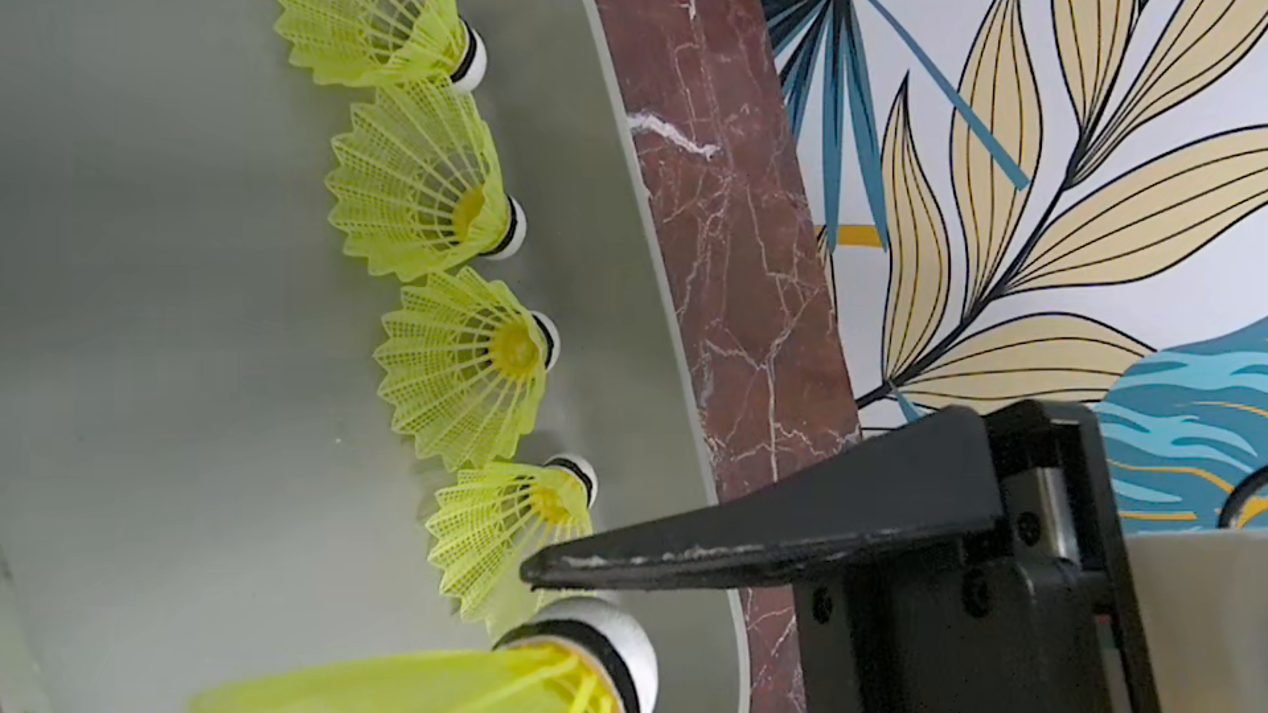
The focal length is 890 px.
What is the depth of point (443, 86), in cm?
30.2
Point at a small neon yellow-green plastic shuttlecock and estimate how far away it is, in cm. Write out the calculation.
Location: (425, 210)
Edges: (335, 199), (497, 159)
Apparent size = sqrt((497 - 335)^2 + (199 - 159)^2) = 167 px
True size: about 6.0 cm
Depth = focal length * true size / apparent size = 890 * 6.0 / 167 = 32.0 cm
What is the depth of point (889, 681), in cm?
18.3
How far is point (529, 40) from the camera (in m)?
0.361
